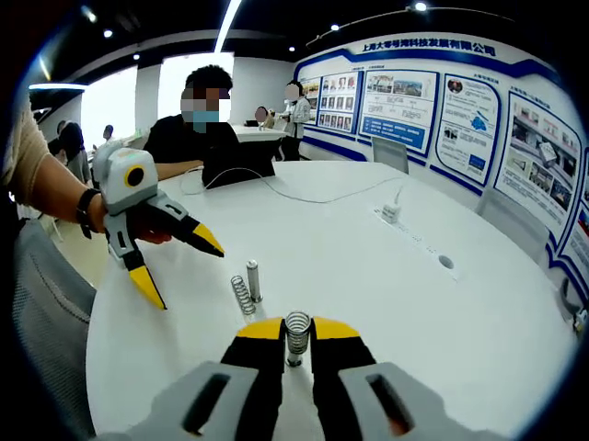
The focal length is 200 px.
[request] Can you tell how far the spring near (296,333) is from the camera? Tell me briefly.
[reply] From where the picture was taken, the spring near (296,333) is about 110 mm away.
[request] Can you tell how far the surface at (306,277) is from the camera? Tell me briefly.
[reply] From where the picture was taken, the surface at (306,277) is about 253 mm away.
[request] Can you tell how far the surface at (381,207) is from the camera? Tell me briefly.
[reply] From where the picture was taken, the surface at (381,207) is about 475 mm away.
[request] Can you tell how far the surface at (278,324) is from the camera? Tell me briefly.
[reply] From where the picture was taken, the surface at (278,324) is about 90 mm away.
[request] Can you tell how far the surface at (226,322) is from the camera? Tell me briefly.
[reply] From where the picture was taken, the surface at (226,322) is about 183 mm away.
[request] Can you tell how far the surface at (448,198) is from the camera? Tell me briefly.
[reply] From where the picture was taken, the surface at (448,198) is about 672 mm away.
